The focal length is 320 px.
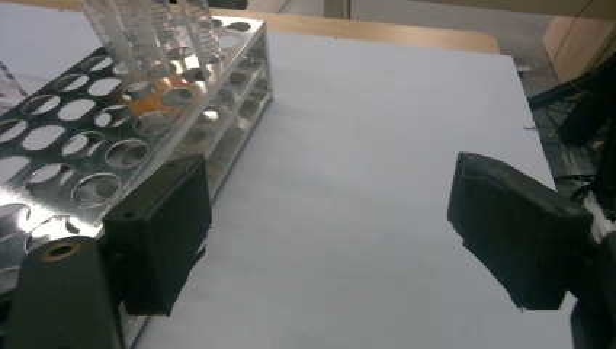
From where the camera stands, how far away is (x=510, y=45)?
1.806 meters

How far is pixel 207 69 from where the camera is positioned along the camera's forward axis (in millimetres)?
201

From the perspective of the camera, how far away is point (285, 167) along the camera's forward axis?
0.243m

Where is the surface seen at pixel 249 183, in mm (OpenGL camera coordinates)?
(-43, -7, -234)

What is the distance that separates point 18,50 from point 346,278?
46.2 cm

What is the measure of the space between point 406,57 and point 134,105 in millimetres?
286

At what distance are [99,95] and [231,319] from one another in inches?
5.85

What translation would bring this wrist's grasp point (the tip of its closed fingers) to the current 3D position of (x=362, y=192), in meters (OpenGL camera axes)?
(0.030, -0.007, -0.114)

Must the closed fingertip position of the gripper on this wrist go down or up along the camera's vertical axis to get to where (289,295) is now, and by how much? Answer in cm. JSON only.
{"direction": "down", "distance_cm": 6.2}

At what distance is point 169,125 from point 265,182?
0.284ft

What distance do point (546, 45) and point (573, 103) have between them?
1.792ft

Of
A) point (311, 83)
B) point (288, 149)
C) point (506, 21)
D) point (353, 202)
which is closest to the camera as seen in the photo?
point (353, 202)

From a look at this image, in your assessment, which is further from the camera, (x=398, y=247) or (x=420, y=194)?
(x=420, y=194)

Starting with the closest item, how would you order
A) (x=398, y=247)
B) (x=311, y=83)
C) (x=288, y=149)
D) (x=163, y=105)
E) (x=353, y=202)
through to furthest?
(x=163, y=105) < (x=398, y=247) < (x=353, y=202) < (x=288, y=149) < (x=311, y=83)

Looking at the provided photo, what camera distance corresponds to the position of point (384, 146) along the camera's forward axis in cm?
25.8

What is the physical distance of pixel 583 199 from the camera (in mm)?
1081

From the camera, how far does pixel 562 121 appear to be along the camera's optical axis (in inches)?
53.31

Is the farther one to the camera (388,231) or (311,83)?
(311,83)

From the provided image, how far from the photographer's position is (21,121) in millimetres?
168

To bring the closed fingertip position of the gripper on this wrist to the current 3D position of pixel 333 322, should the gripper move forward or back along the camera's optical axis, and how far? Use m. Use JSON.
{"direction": "forward", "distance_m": 0.056}

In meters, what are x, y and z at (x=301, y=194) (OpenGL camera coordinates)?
(-0.005, -0.014, -0.227)

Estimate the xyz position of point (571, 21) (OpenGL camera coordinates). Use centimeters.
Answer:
(125.0, 72.6, -148.8)

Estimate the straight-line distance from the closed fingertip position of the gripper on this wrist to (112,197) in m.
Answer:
0.094

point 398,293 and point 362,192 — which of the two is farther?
point 362,192

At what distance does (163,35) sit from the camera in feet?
0.745

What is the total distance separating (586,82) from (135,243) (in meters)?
1.489

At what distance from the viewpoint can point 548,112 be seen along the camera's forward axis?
1.415 m
